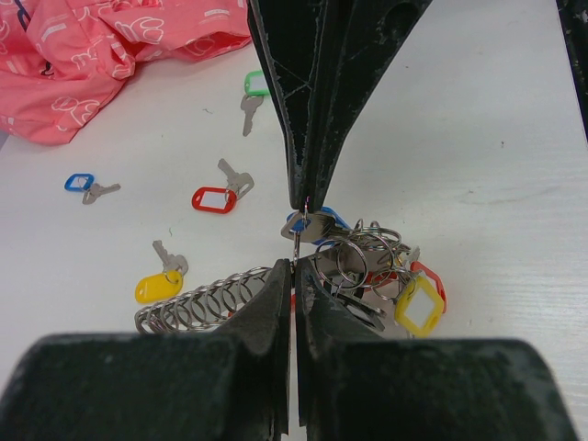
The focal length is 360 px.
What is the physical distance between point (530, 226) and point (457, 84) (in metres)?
0.123

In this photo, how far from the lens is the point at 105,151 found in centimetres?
41.6

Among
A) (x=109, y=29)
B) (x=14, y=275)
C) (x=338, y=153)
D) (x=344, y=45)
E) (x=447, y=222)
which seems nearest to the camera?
(x=344, y=45)

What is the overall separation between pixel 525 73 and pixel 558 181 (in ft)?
0.291

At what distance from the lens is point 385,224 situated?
0.240 meters

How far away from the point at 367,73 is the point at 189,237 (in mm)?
244

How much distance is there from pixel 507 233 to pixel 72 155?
47.5 centimetres

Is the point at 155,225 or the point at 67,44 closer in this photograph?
the point at 155,225

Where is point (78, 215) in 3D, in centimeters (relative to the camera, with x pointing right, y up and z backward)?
(-23.8, 0.5, -38.3)

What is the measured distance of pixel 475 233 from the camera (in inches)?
8.46

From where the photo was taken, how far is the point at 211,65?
0.405m

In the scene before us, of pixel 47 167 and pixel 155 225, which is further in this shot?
pixel 47 167

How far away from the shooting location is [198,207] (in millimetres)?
313

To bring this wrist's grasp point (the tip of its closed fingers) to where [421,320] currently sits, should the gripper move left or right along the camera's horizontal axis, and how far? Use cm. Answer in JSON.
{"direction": "right", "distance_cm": 5.9}

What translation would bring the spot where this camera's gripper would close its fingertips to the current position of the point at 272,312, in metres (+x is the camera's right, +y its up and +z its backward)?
(-0.004, -0.004, 0.059)

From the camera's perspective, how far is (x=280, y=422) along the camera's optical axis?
0.068 meters

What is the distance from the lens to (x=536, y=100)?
236mm

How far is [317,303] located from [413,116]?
0.216 metres

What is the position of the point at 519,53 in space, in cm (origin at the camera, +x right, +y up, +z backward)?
(15.9, 12.0, -25.7)

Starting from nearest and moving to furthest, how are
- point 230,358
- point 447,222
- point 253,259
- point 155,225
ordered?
point 230,358 < point 447,222 < point 253,259 < point 155,225

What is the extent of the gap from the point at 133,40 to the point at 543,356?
477mm

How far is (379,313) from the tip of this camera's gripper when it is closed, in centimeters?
4.6

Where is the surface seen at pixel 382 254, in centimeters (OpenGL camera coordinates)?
(3.5, -1.5, -15.2)

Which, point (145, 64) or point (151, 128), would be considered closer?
point (151, 128)

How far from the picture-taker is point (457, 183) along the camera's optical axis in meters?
0.233

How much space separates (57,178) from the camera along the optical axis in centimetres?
43.3

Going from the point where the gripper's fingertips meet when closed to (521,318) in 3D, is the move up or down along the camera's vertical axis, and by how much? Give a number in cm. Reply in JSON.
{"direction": "down", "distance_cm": 3.3}
